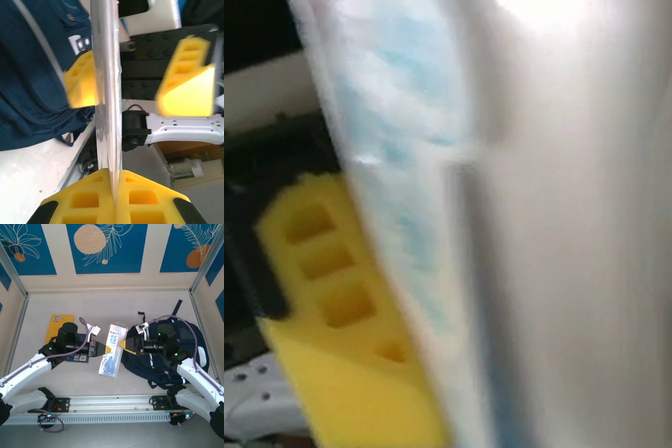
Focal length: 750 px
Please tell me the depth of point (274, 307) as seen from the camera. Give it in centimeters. 15.1 cm
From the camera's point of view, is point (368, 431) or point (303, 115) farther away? point (303, 115)
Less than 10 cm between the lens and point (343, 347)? no
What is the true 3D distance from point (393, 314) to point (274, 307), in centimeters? 2.3 cm
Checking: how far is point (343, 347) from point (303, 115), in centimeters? 6.8 cm
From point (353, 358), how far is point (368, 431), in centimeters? 1.8 cm
